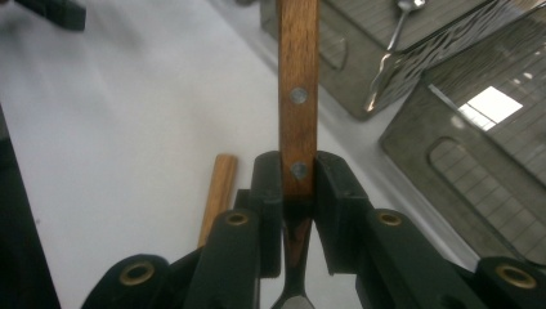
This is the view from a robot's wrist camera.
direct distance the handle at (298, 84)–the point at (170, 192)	151mm
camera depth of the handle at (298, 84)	89mm
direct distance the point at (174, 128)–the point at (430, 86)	186mm
